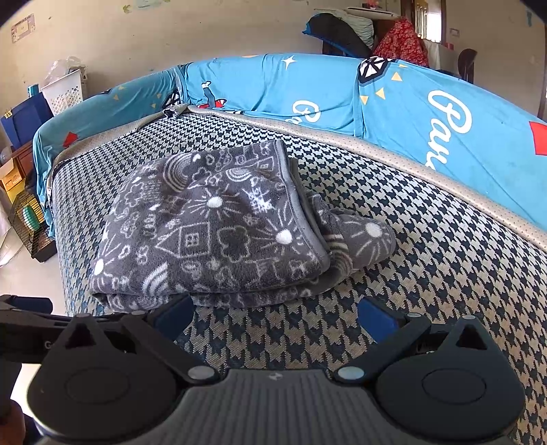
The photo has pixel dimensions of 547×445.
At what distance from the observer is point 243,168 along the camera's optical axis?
0.276 metres

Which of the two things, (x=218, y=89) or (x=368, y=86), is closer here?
(x=368, y=86)

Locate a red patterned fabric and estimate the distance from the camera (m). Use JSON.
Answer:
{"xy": [403, 44], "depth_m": 1.176}

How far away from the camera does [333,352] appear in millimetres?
192

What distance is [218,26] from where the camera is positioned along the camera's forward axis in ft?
4.272

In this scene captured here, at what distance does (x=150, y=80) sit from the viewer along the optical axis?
68.7 centimetres

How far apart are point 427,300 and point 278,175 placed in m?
0.198

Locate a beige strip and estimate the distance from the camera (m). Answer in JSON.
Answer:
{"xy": [410, 161], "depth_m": 0.365}

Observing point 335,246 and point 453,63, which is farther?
point 453,63

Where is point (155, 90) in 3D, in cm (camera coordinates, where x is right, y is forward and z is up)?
(-42.1, 71.4, 51.8)

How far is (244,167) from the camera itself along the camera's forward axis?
28.3 centimetres

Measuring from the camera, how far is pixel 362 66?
379 mm

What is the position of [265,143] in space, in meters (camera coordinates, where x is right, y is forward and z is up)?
(-0.012, 0.291, 0.112)

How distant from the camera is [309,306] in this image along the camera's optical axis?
0.230 meters

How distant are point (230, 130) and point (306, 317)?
18.73 inches

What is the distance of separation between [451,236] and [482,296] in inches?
3.55

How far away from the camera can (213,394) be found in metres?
0.047

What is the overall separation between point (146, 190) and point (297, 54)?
0.474 metres

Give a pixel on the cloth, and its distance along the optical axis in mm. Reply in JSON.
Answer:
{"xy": [218, 222], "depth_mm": 229}

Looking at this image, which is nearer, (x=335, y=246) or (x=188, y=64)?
(x=335, y=246)
